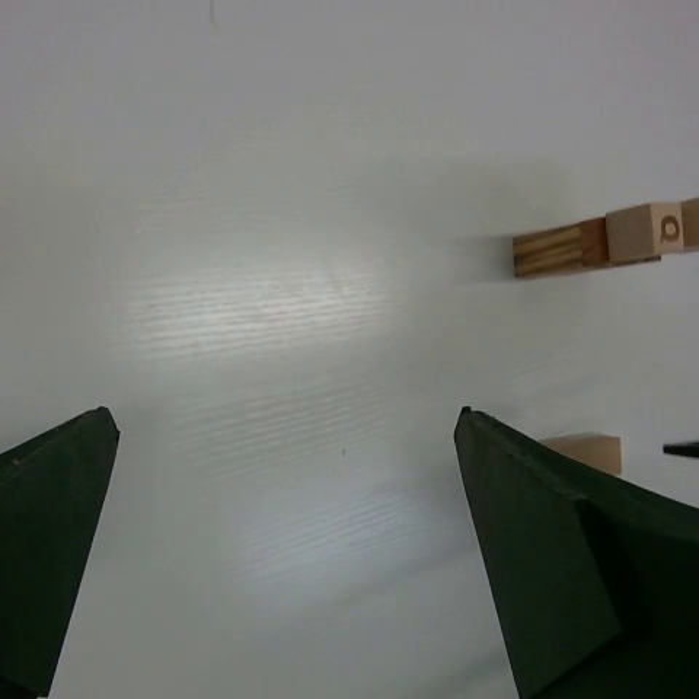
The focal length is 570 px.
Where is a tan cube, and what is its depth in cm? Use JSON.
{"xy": [644, 232], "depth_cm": 33.1}
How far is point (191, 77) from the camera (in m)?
0.31
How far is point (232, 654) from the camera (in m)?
0.32
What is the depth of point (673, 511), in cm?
7.8
